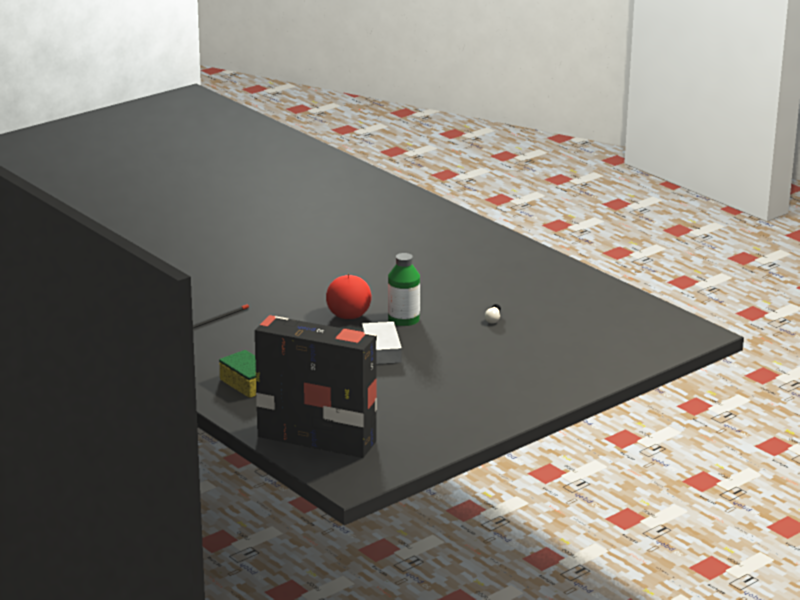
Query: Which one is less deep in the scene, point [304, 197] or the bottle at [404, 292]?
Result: The bottle at [404, 292]
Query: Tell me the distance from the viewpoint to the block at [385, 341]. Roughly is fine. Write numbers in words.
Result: Three hundred forty-six centimetres
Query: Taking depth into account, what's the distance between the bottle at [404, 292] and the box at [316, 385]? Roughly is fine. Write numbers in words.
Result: Forty-six centimetres
